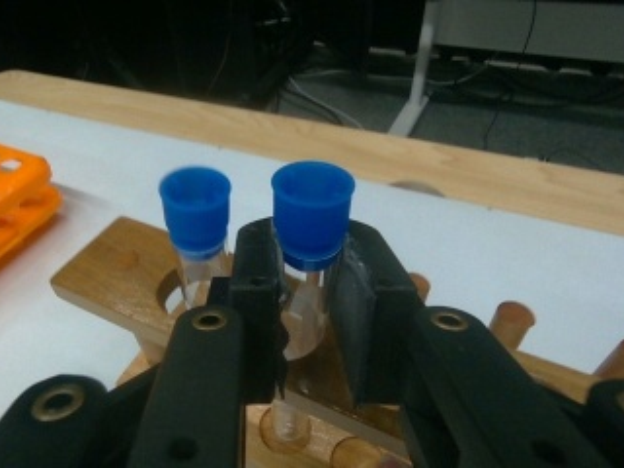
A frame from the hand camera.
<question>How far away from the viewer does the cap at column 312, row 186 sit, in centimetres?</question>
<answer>approx. 7.1 centimetres</answer>
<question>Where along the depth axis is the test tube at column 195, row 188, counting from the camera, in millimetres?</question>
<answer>approx. 98 millimetres</answer>
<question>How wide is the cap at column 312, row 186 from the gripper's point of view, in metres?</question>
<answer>approx. 0.012 metres</answer>
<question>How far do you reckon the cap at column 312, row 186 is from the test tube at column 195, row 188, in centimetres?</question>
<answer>approx. 3.6 centimetres</answer>
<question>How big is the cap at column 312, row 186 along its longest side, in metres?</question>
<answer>approx. 0.019 metres</answer>
